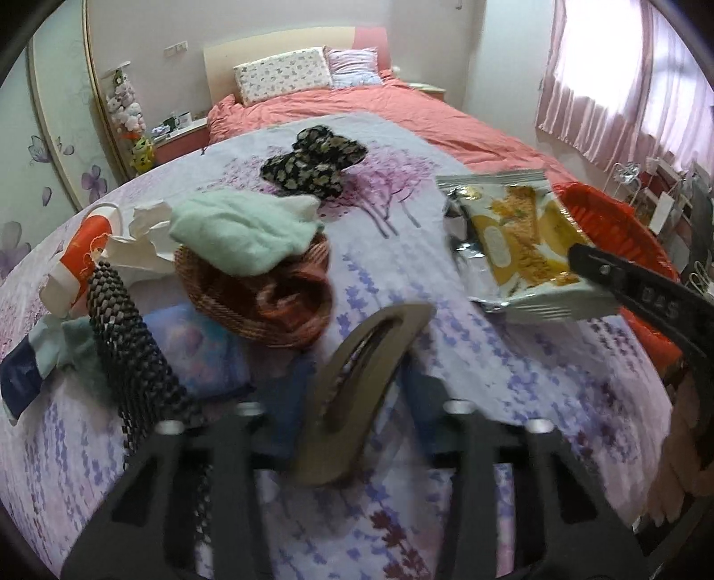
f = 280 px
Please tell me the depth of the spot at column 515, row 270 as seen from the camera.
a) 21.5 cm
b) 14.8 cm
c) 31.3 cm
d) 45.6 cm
b

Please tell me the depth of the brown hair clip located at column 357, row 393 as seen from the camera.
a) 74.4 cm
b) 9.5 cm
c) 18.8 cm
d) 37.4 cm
b

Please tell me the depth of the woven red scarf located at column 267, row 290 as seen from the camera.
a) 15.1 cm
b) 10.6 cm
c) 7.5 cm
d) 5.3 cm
b

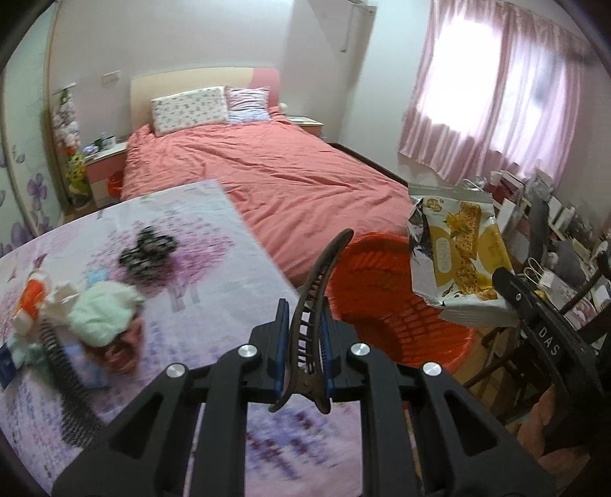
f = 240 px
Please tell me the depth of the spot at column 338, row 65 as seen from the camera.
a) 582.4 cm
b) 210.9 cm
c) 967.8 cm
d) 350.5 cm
b

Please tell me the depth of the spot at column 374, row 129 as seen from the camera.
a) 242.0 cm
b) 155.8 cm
a

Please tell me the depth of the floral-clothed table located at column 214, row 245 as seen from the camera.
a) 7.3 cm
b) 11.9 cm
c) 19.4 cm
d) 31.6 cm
d

